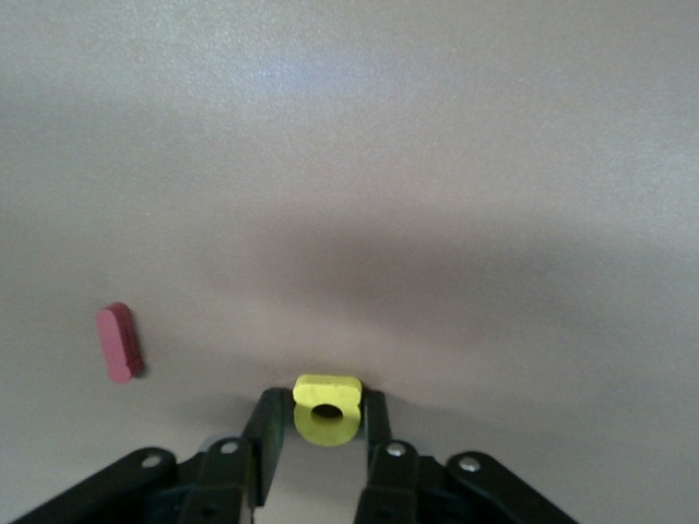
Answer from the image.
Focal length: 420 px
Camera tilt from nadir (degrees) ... 14
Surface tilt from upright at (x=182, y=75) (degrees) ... 90
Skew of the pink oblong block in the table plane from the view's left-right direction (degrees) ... 82
